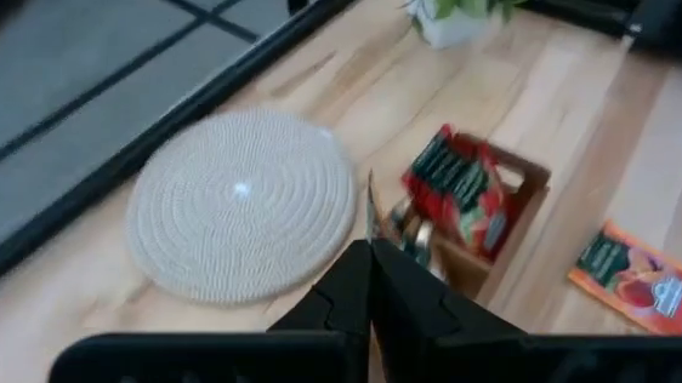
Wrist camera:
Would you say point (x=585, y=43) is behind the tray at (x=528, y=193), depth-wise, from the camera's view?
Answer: Yes
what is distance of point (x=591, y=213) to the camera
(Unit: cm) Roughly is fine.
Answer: Looks like 32 cm.
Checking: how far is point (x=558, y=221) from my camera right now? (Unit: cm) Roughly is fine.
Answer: 32 cm or so.
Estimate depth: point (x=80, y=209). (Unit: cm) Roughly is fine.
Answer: Approximately 34 cm.
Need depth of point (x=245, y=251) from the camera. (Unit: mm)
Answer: It's roughly 305 mm from the lens.
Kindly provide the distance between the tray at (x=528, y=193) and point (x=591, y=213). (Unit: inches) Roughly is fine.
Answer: The distance is about 3 in.
